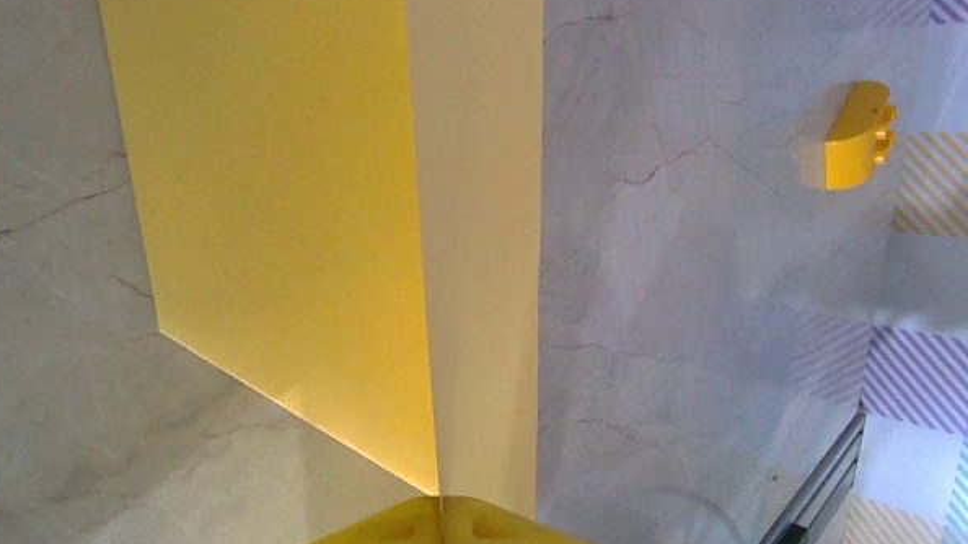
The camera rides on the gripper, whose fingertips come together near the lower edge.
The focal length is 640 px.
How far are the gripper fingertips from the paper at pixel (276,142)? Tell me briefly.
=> About 6 cm straight-line.
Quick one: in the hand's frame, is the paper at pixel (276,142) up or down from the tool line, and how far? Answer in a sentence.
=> Move 5 cm up.
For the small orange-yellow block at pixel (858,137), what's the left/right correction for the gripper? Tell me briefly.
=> Estimate: 22 cm right.
